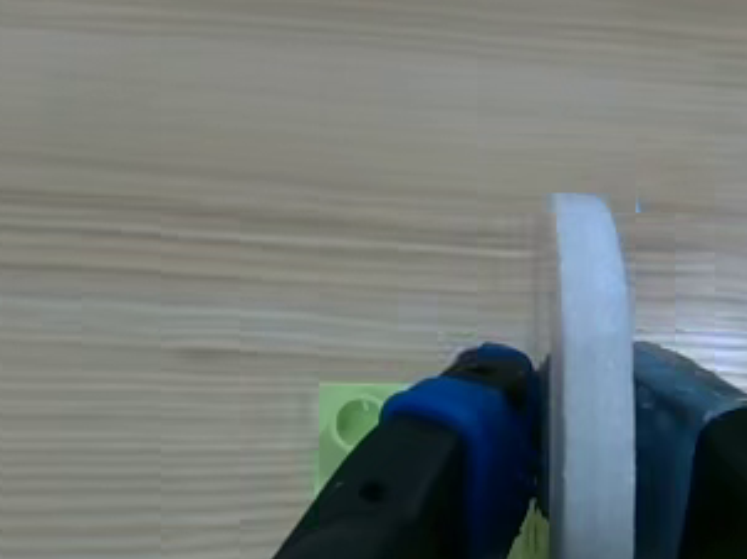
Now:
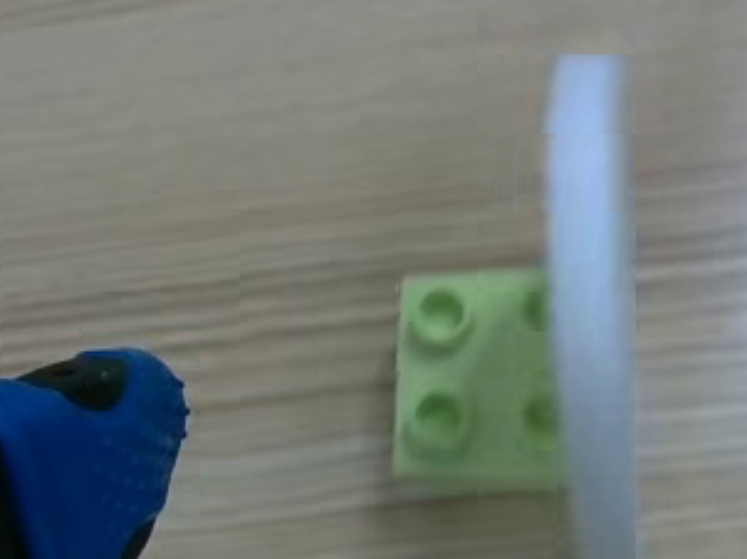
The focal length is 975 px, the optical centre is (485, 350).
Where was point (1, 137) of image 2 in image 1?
out of view
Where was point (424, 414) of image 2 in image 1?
moved
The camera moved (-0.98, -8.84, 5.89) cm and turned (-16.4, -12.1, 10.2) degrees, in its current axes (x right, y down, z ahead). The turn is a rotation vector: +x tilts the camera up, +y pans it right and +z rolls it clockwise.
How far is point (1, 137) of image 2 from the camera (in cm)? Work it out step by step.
Same point in image 1: out of view, so can't triangulate
Depth ≈ 20.6 cm
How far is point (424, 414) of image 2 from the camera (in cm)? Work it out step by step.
Same point in image 1: it moved, so can't triangulate
Depth ≈ 16.0 cm
